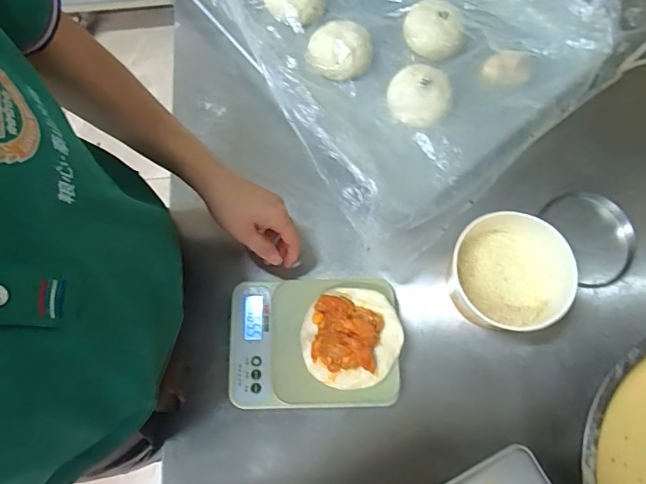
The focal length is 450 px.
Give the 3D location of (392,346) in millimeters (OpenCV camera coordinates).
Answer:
(77, 115, 488)

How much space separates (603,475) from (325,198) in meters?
0.423

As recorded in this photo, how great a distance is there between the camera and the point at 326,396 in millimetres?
480

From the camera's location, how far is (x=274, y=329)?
0.520 meters

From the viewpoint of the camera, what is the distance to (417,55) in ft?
2.073

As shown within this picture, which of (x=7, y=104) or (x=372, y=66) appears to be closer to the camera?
(x=7, y=104)

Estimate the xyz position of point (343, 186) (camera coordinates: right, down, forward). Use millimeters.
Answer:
(23, -60, 497)

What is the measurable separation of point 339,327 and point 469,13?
0.500 m

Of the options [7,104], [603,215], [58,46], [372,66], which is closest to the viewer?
[7,104]

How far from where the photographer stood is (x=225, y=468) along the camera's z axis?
1.619 ft

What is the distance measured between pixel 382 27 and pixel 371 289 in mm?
385

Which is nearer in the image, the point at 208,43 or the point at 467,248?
the point at 467,248

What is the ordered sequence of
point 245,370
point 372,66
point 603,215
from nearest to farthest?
point 245,370 < point 603,215 < point 372,66

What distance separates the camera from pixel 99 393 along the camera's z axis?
0.920 ft

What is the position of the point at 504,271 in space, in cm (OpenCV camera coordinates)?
(21.6, 3.5, 53.3)

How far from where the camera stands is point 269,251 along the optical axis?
488 mm

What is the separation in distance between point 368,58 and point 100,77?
0.370 metres

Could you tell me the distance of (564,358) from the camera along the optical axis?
521 millimetres

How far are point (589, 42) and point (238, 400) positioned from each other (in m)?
0.615

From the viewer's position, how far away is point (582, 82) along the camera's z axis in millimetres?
566

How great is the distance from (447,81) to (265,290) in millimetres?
357

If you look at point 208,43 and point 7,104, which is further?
point 208,43

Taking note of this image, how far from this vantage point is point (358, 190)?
498 mm
